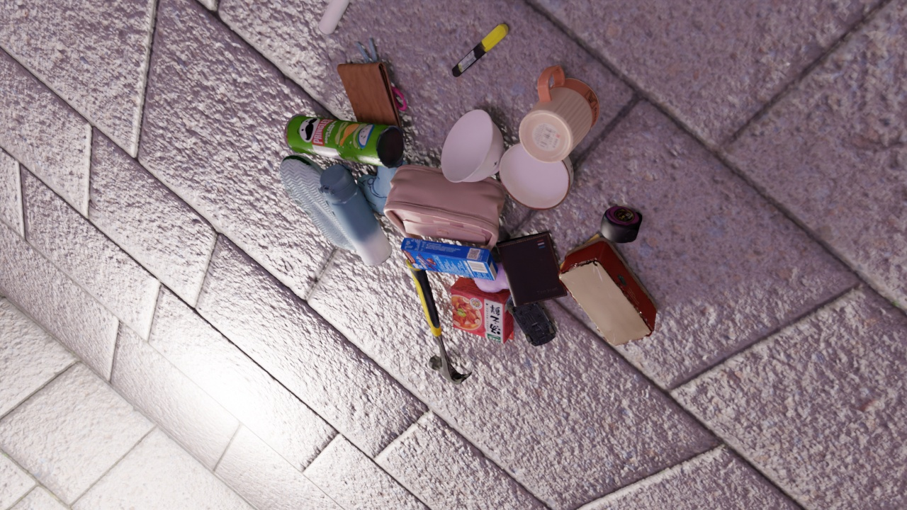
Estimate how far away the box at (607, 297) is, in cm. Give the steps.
Edge pixels: (575, 247), (642, 338)
Real size across the view ≈ 18.1 cm
Size in pixels = √((642 - 575)² + (338 - 247)²) = 113 px
Focal length ≈ 650 px
Distance = focal length · real size / size in pixels = 650 · 18.1 / 113 = 104.1 cm
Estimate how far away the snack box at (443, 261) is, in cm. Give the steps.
Edge pixels: (401, 249), (495, 263)
Real size across the view ≈ 16.5 cm
Size in pixels = √((495 - 401)² + (263 - 249)²) = 95 px
Distance = focal length · real size / size in pixels = 650 · 16.5 / 95 = 112.9 cm
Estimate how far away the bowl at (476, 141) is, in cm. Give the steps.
Edge pixels: (473, 109), (473, 182)
Real size across the view ≈ 11.3 cm
Size in pixels = 182 - 109 = 73 px
Distance = focal length · real size / size in pixels = 650 · 11.3 / 73 = 100.6 cm
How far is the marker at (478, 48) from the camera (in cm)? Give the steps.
Edge pixels: (453, 75), (507, 25)
Real size across the view ≈ 10.9 cm
Size in pixels = √((507 - 453)² + (75 - 25)²) = 74 px
Distance = focal length · real size / size in pixels = 650 · 10.9 / 74 = 95.7 cm
